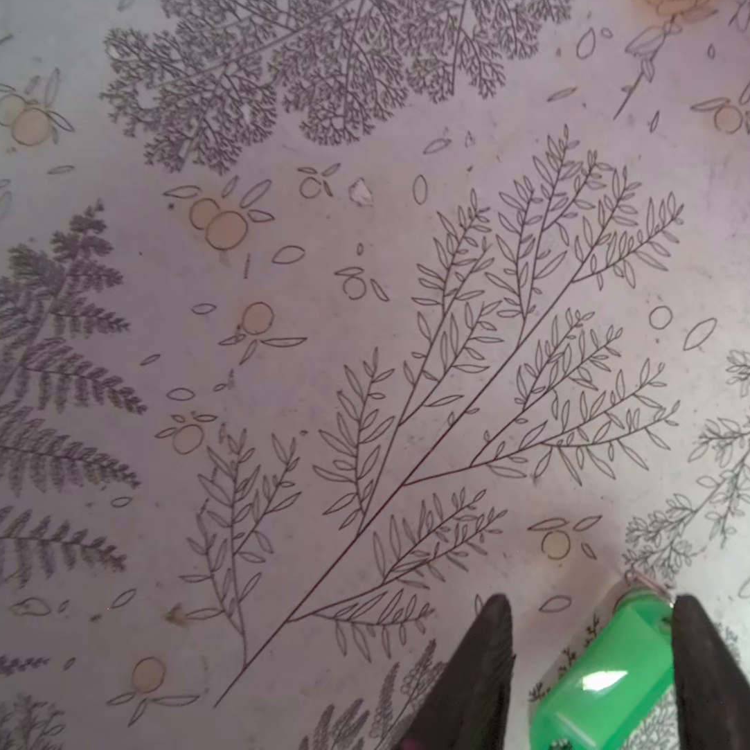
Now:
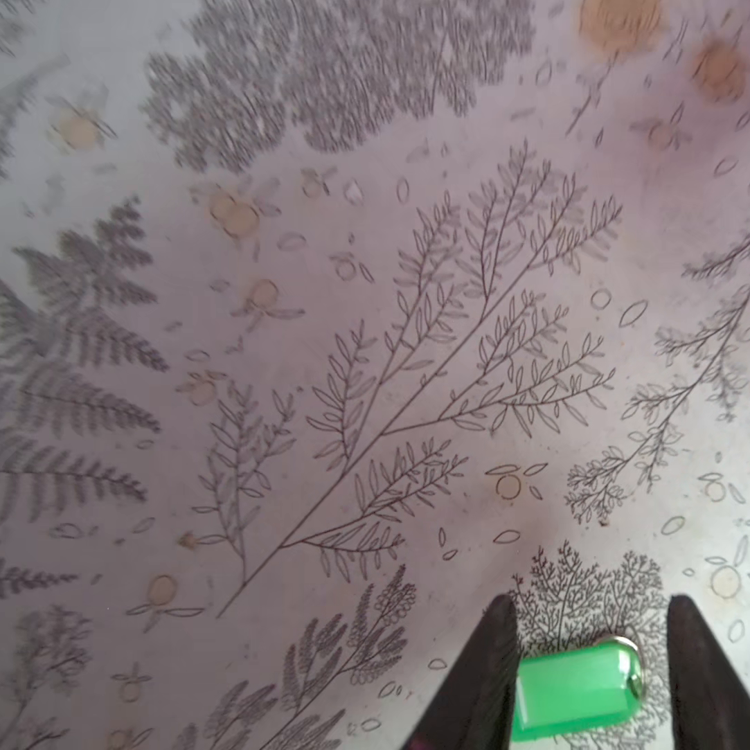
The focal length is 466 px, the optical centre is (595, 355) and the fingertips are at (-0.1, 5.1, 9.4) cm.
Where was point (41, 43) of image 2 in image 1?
out of view
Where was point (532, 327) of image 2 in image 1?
[580, 353]
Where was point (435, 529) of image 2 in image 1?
[471, 596]
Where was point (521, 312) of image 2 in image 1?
[565, 335]
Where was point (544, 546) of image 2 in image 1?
[600, 614]
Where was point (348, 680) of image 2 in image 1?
out of view
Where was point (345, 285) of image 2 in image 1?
[354, 306]
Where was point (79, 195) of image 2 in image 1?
[31, 202]
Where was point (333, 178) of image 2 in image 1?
[336, 176]
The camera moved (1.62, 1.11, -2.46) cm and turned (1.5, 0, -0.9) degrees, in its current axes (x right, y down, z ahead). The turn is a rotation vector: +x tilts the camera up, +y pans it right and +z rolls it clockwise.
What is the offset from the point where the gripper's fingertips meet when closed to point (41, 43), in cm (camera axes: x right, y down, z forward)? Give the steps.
Same point in image 1: out of view, so can't triangulate
Estimated depth ≈ 15.5 cm
Right of the camera ≈ -18.4 cm
Down from the camera ≈ -9.8 cm
Offset = (right, down, depth) − fingertips = (-18.4, -9.8, 15.5) − (-0.1, 5.1, 9.4) = (-18.3, -14.9, 6.1) cm
Between the fingers? no
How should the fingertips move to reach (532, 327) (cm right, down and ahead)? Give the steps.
Same point in image 1: (580, 353)
Lens distortion: small
Without the rotation = (580, 353) rotated by (-1.5, 0, 0.9) degrees = (580, 365)
Shift in x = 580 − 532 = 48 px
Pixels from centre = 580 − 595 = -15 px
Depth = (focal length × move right − pixels from centre × move ahead) ÷ shift = (466 × 1.62 − (-15) × (-2.46)) ÷ 48 = (754.92 − 36.9) ÷ 48 = 718.02 ÷ 48 = 15.0 cm
Right of the camera = (x − centre x) × depth ÷ focal length = (532 − 595) × 15.0 ÷ 466 = -2.0 cm
Down from the camera = (y − centre y) × depth ÷ focal length = (327 − 355) × 15.0 ÷ 466 = -0.9 cm
Offset = (right, down, depth) − fingertips = (-2.0, -0.9, 15.0) − (-0.1, 5.1, 9.4) = (-1.9, -6.0, 5.6) cm
Between the fingers? no
